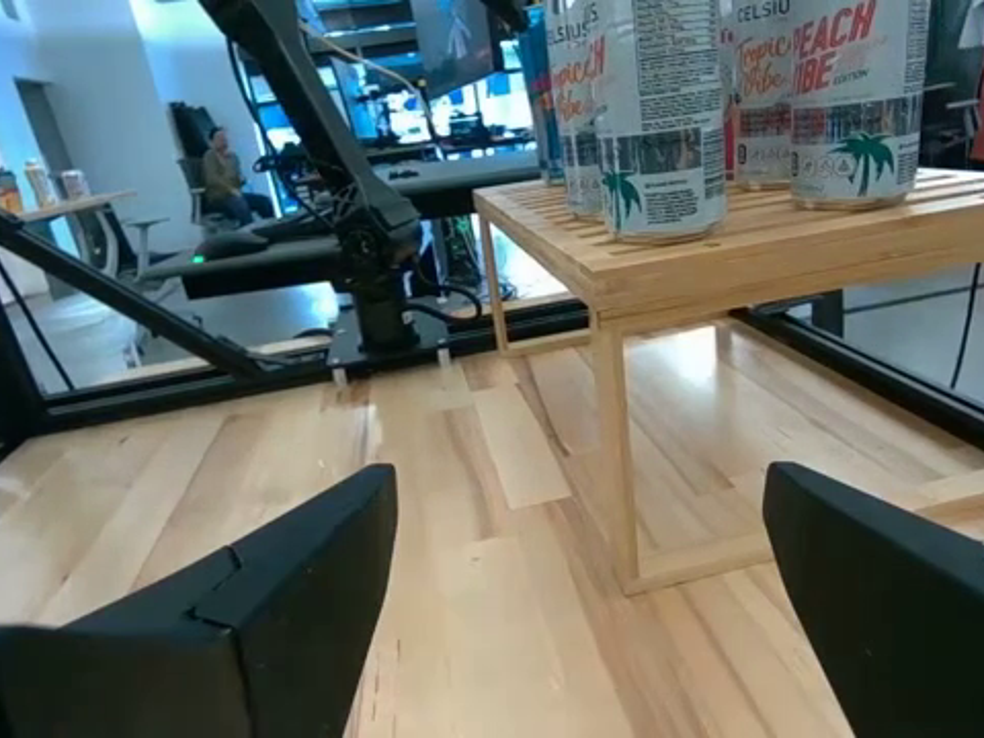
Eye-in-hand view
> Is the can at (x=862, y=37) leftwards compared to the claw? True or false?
false
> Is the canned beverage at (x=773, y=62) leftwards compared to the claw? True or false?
false
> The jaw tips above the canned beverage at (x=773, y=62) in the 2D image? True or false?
false
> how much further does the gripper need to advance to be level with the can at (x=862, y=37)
22.1 cm
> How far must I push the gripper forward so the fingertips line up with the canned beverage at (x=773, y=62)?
31.2 cm
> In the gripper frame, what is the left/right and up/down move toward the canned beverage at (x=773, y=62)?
right: 12.9 cm / up: 8.9 cm
